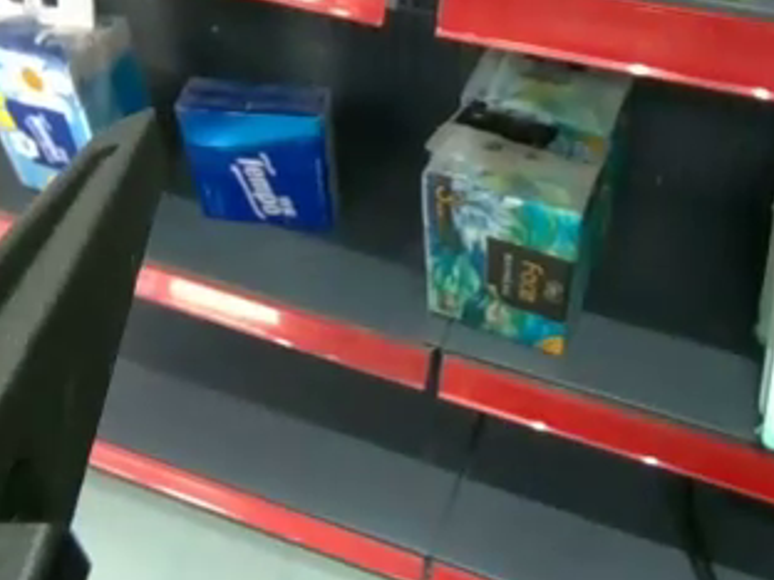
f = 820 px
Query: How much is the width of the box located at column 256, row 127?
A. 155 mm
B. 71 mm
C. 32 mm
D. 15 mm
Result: A
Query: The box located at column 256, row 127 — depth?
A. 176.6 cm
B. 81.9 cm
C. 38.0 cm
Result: B
